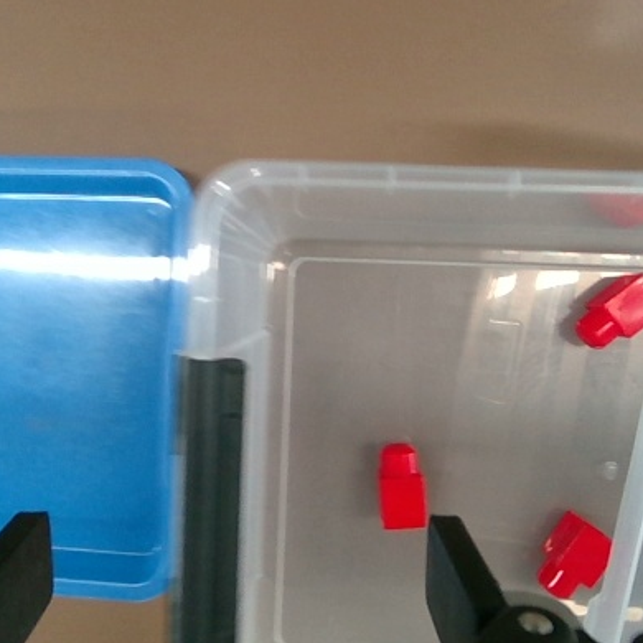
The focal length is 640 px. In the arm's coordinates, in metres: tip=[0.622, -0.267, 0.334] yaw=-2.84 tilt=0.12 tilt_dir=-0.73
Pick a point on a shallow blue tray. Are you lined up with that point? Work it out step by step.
Shallow blue tray: at (18, 371)
Going straight down, the gripper lands at: (293, 395)
Gap right in the picture ≈ -0.219 m
Gap up in the picture ≈ 0.022 m
Picture right, in the arm's axes = (cos(yaw), sin(yaw)) = (cos(-2.84), sin(-2.84)) = (-0.955, -0.297)
Picture up, in the arm's axes = (-sin(yaw), cos(yaw)) = (0.297, -0.955)
Move = gap right · picture right + gap up · picture up = -0.219 · (-0.955, -0.297) + 0.022 · (0.297, -0.955) = (0.216, 0.044) m
Target = tip + move = (0.622, -0.267) + (0.216, 0.044) = (0.838, -0.223) m
Distance to move = √(0.216² + 0.044²) = 0.220 m
Lined up (within 0.02 m)? 0.220 ≥ 0.02, so no
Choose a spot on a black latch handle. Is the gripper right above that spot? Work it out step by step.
Black latch handle: at (211, 518)
Going straight down, the gripper lands at: (293, 395)
Gap right in the picture ≈ -0.036 m
Gap up in the picture ≈ -0.042 m
Picture right, in the arm's axes = (cos(yaw), sin(yaw)) = (cos(-2.84), sin(-2.84)) = (-0.955, -0.297)
Picture up, in the arm's axes = (-sin(yaw), cos(yaw)) = (0.297, -0.955)
Move = gap right · picture right + gap up · picture up = -0.036 · (-0.955, -0.297) + (-0.042) · (0.297, -0.955) = (0.022, 0.051) m
Target = tip + move = (0.622, -0.267) + (0.022, 0.051) = (0.644, -0.216) m
Distance to move = √(0.022² + 0.051²) = 0.056 m
Lined up (within 0.02 m)? 0.056 ≥ 0.02, so no
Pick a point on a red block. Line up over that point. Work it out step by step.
Red block: at (401, 487)
Going straight down, the gripper lands at: (293, 395)
Gap right in the picture ≈ 0.077 m
Gap up in the picture ≈ -0.062 m
Picture right, in the arm's axes = (cos(yaw), sin(yaw)) = (cos(-2.84), sin(-2.84)) = (-0.955, -0.297)
Picture up, in the arm's axes = (-sin(yaw), cos(yaw)) = (0.297, -0.955)
Move = gap right · picture right + gap up · picture up = 0.077 · (-0.955, -0.297) + (-0.062) · (0.297, -0.955) = (-0.092, 0.036) m
Target = tip + move = (0.622, -0.267) + (-0.092, 0.036) = (0.530, -0.231) m
Distance to move = √((-0.092)² + 0.036²) = 0.099 m
Lined up to begin with (within 0.02 m)? 0.099 ≥ 0.02, so no
